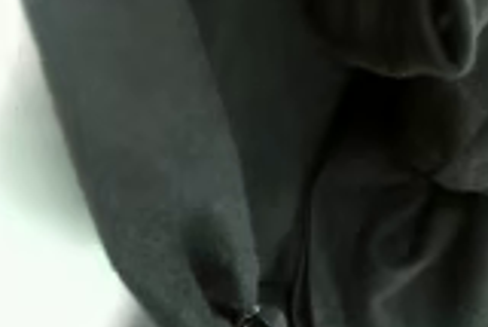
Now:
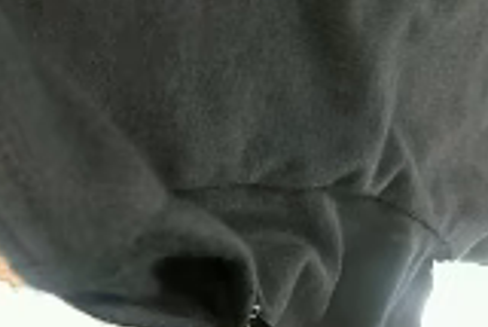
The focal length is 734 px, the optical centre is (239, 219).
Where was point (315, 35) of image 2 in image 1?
out of view
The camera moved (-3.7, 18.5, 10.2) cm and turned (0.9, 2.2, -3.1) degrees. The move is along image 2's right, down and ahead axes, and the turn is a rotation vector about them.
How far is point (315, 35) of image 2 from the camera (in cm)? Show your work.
Match in image 1: out of view, so can't triangulate
Depth ~ 17.8 cm
